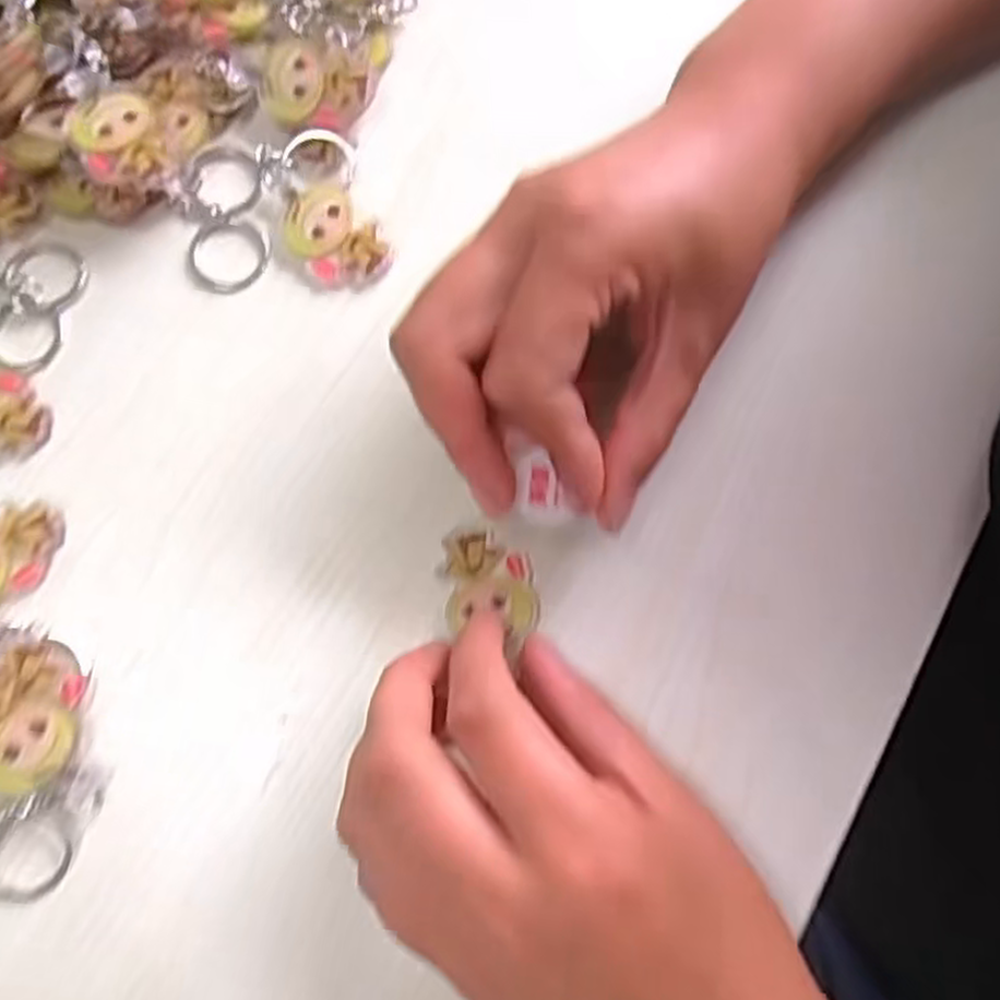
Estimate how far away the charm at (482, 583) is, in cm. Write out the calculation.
Endpoints: (458, 529), (458, 631)
Physical span ≈ 3.1 cm
Span in pixels = 631 - 529 = 102 px
Focal length ≈ 860 px
Distance from the camera = focal length * physical span / span in pixels = 860 * 3.1 / 102 = 26.1 cm
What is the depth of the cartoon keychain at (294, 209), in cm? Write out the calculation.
Endpoints: (187, 251), (392, 251)
Physical span ≈ 6.8 cm
Span in pixels = 392 - 187 = 205 px
Distance from the camera = focal length * physical span / span in pixels = 860 * 6.8 / 205 = 28.5 cm
